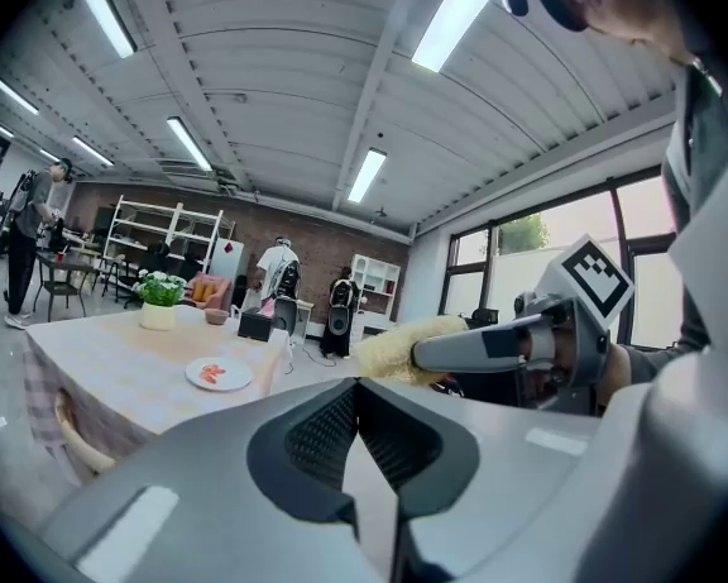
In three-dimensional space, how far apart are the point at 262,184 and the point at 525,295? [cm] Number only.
452
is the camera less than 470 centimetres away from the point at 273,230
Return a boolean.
True
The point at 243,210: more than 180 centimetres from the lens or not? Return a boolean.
True
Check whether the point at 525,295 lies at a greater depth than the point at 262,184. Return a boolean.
False
